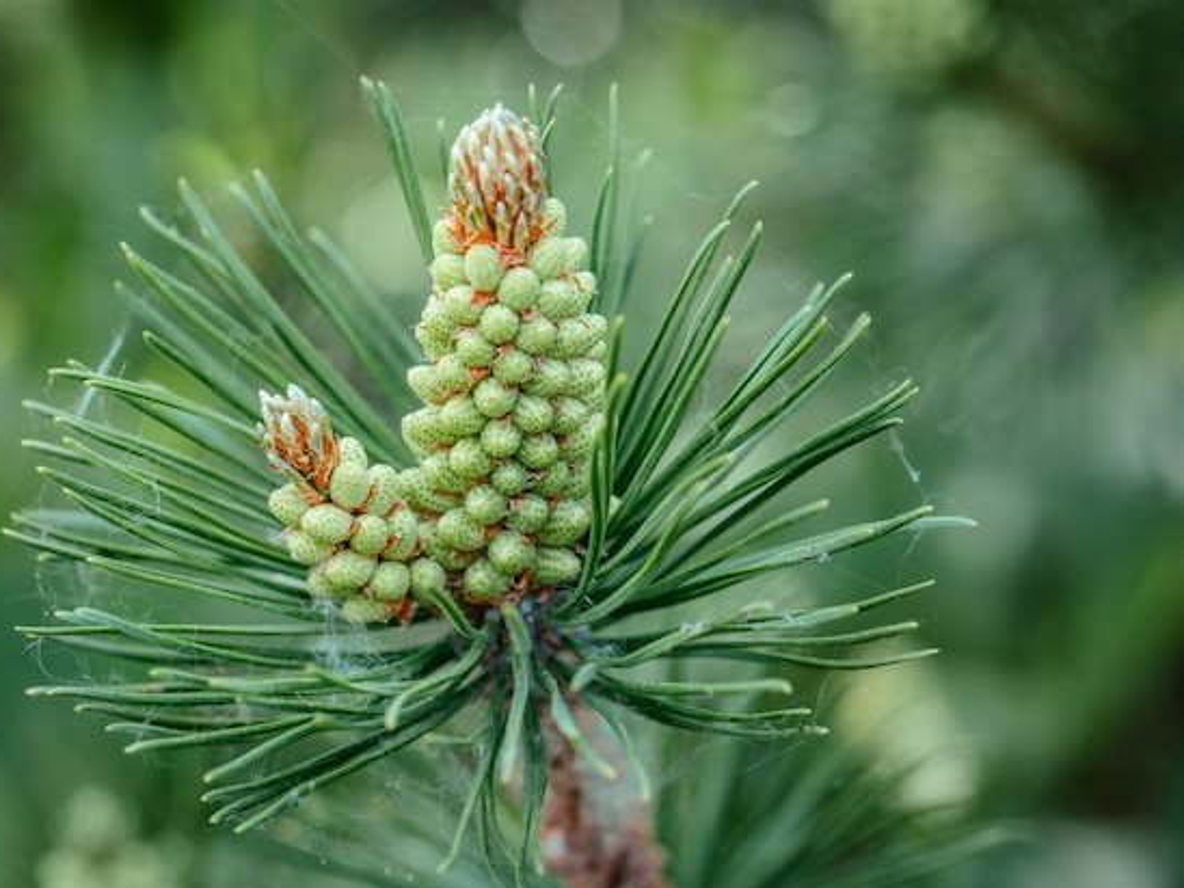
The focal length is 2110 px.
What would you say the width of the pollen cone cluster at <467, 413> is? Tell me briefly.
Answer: The breadth of the pollen cone cluster at <467, 413> is about 3.7 cm.
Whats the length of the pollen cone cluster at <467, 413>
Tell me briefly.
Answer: The longest visible dimension of the pollen cone cluster at <467, 413> is 5.5 cm.
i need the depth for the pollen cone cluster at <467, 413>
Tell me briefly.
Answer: The camera sees the pollen cone cluster at <467, 413> at a depth of 23.1 cm.
